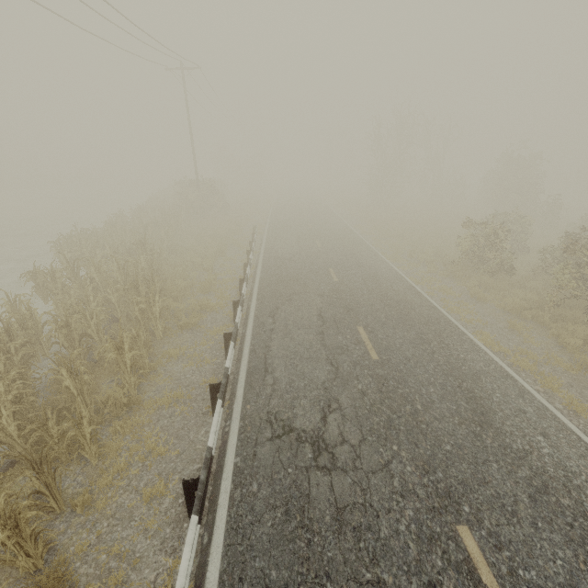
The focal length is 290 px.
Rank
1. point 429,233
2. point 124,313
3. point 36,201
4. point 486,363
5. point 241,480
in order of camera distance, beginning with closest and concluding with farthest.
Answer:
1. point 241,480
2. point 486,363
3. point 124,313
4. point 429,233
5. point 36,201

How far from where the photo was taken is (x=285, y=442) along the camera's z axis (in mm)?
5754

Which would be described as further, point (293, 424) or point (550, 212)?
point (550, 212)

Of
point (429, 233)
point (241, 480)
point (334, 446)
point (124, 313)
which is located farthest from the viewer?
point (429, 233)

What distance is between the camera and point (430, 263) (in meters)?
17.0

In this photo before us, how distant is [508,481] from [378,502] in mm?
2390

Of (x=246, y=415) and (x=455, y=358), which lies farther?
(x=455, y=358)

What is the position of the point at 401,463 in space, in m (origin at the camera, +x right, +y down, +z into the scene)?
(1.96, 3.08, 5.34)

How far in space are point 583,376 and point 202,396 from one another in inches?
407

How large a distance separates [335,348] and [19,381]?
284 inches

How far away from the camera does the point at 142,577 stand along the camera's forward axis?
402cm

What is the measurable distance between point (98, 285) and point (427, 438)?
12.0m

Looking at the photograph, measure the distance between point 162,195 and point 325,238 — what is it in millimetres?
23755

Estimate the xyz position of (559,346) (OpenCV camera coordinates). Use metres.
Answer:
(8.60, 1.71, 9.51)

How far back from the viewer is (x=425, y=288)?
536 inches

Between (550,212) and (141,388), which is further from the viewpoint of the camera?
(550,212)

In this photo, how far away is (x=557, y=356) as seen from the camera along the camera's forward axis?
9031mm

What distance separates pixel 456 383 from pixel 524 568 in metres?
3.82

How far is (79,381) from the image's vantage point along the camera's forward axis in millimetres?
5977

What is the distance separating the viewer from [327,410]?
6477mm

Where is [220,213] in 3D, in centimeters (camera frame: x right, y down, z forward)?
(-723, -786, 2873)

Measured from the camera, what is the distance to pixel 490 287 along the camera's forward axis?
13844mm
